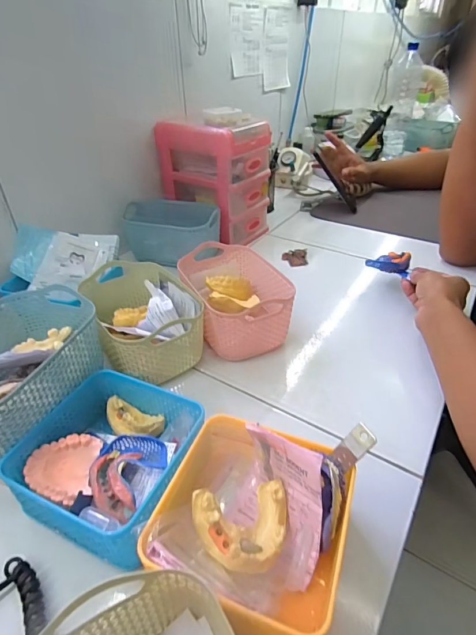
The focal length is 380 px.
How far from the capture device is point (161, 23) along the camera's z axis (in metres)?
0.651

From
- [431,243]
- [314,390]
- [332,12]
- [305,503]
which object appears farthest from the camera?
[332,12]

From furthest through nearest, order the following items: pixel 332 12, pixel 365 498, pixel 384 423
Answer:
pixel 332 12, pixel 384 423, pixel 365 498

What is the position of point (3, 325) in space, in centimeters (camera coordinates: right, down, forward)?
(-25.7, 0.9, 41.7)

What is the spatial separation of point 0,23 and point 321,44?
1.016m

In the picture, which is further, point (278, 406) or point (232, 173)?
point (232, 173)

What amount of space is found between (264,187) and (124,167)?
0.272 m

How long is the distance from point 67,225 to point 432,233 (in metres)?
0.678

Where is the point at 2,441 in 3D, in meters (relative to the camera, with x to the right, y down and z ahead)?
(-0.193, 0.101, 0.311)

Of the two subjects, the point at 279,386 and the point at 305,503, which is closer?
the point at 305,503

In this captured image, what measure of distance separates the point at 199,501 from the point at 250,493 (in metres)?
0.063

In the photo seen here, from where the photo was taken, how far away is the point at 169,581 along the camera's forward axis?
23.1 cm

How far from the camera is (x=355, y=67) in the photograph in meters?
1.585

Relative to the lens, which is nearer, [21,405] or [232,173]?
[21,405]

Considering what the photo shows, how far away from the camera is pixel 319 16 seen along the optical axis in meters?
1.112

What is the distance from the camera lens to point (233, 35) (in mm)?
796

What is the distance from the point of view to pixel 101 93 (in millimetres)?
636

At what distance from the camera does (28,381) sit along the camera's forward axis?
1.038 ft

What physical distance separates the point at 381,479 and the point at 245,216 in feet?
1.702

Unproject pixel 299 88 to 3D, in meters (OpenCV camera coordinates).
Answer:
(0.172, -0.637, 1.059)

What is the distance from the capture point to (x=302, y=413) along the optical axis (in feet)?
1.390

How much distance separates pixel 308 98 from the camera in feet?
4.169

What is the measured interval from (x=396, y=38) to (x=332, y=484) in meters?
1.872
